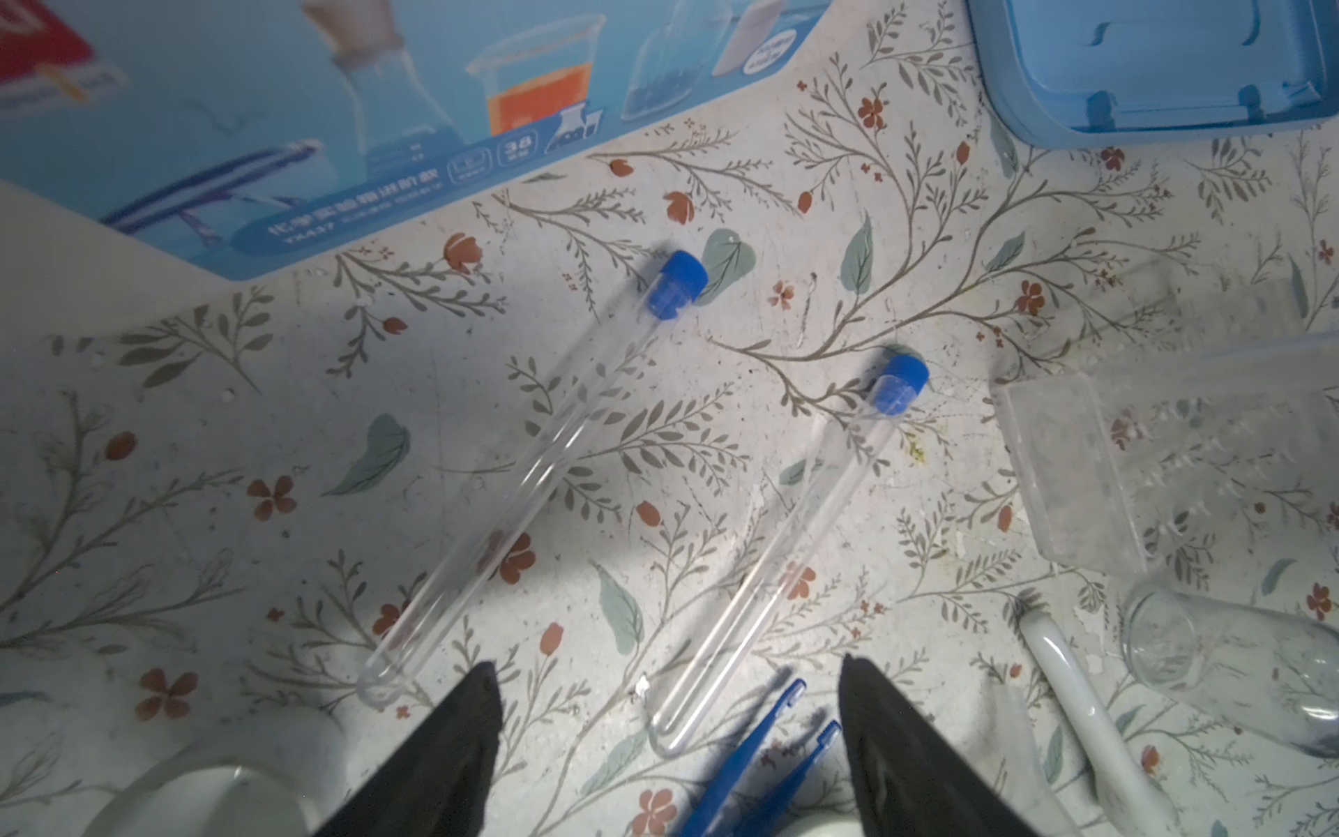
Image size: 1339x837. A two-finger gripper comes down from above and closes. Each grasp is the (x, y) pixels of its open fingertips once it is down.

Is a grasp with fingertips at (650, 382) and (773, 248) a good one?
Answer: No

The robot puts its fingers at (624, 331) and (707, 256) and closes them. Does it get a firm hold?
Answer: Yes

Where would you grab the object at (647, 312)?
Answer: [[623, 349], [714, 246]]

